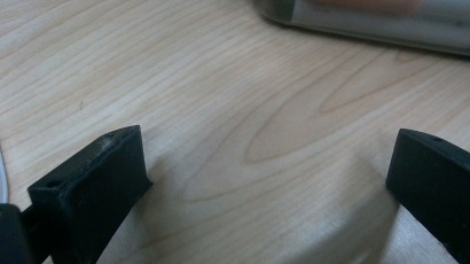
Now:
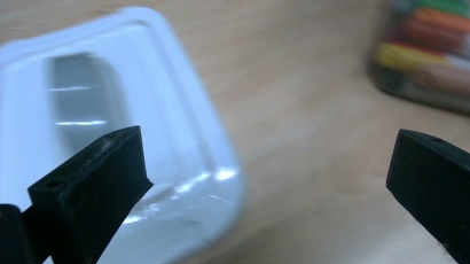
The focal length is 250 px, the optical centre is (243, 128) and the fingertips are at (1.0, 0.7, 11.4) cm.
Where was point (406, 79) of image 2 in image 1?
out of view
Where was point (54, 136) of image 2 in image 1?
out of view
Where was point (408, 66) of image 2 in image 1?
out of view
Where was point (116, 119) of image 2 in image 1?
out of view
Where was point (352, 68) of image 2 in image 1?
out of view
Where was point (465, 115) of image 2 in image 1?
[385, 46]
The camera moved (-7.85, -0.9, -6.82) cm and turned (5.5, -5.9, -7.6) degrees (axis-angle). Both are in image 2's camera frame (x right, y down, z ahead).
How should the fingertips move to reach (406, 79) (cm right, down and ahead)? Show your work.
Same point in image 1: out of view, so can't triangulate
Depth ≈ 18.8 cm
Right of the camera = (x - centre x) · depth / focal length = (406 - 243) · 18.8 / 250 = 12.3 cm
Down from the camera = (y - centre y) · depth / focal length = (79 - 128) · 18.8 / 250 = -3.7 cm
Offset = (right, down, depth) - fingertips = (12.3, -3.7, 18.8) - (1.0, 0.7, 11.4) = (11.3, -4.4, 7.4) cm
Between the fingers? no
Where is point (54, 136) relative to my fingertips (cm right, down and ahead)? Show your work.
Same point in image 1: out of view, so can't triangulate
Depth ≈ 19.3 cm
Right of the camera ≈ -14.8 cm
Down from the camera ≈ 0.6 cm
Offset = (right, down, depth) - fingertips = (-14.8, 0.6, 19.3) - (1.0, 0.7, 11.4) = (-15.8, -0.1, 7.9) cm
Between the fingers? no
